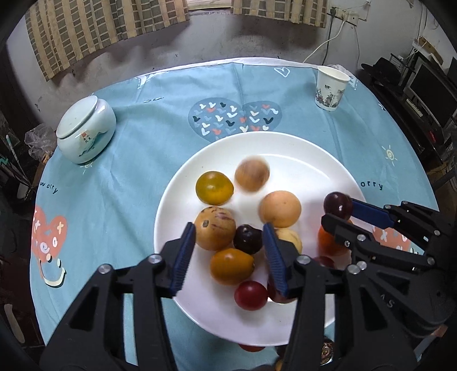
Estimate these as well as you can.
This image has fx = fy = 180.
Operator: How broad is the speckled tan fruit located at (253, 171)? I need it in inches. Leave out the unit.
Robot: 1.6
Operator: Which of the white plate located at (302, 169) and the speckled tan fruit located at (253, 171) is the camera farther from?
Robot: white plate
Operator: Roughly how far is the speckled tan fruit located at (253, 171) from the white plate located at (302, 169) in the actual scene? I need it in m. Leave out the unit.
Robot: 0.081
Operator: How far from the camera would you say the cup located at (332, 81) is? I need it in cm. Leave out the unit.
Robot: 24.8
